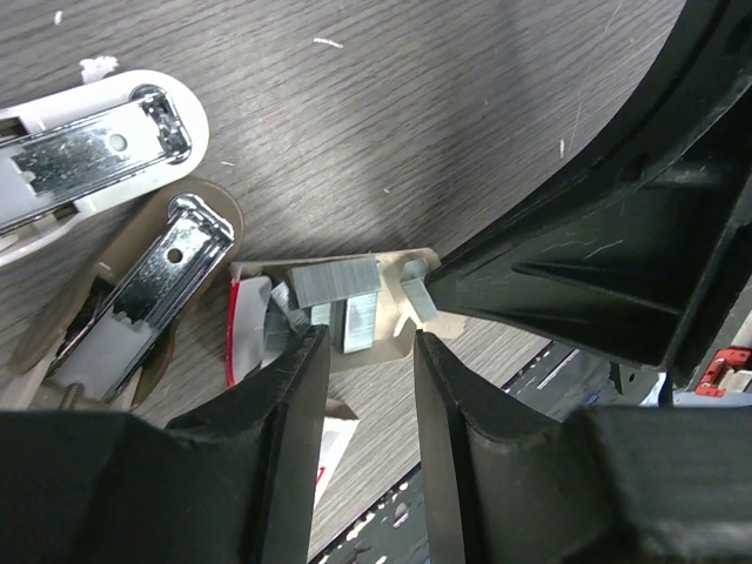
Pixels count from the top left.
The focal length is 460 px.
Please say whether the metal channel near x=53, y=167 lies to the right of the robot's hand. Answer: no
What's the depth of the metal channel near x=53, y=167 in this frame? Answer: 10.0 centimeters
